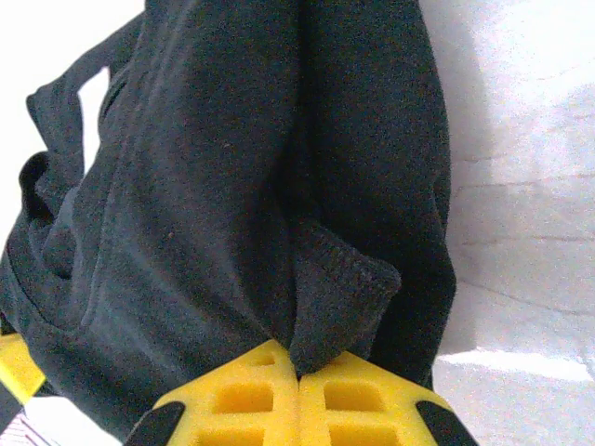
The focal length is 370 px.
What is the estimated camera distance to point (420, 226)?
0.099 m

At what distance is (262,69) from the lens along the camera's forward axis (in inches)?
3.30

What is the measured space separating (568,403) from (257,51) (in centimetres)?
12.7

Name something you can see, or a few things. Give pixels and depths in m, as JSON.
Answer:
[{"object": "shirt", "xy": [233, 187], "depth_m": 0.083}]

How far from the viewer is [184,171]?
3.31 inches

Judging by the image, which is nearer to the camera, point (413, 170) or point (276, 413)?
point (276, 413)

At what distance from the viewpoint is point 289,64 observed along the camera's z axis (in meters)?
0.087

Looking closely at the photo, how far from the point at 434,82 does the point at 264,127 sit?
0.046 m

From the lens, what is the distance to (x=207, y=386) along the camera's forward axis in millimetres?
69

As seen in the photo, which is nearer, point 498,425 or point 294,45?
point 294,45

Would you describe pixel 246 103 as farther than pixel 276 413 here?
Yes

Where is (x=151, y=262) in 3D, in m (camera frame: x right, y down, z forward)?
(-0.038, 0.010, 0.098)

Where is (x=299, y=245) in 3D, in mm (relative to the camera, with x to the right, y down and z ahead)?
(1, 5, 82)

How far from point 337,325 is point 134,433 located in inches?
1.53

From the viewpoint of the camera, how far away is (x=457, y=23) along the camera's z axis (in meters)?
0.100

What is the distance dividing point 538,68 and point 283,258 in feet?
0.262

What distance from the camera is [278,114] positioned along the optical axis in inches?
3.39

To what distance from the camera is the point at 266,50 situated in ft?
0.276
